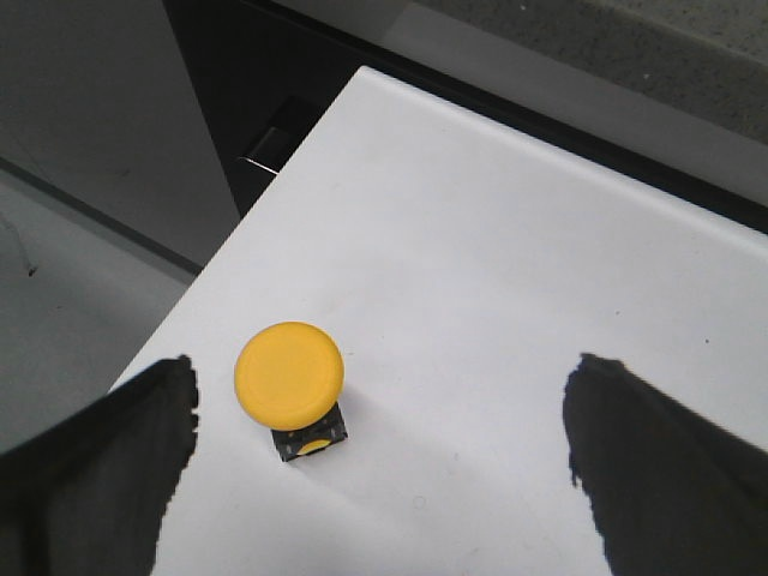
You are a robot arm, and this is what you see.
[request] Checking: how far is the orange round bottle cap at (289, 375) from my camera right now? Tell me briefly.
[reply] Estimated at 20.4 centimetres.
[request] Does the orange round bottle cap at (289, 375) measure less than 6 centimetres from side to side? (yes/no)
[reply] Yes.
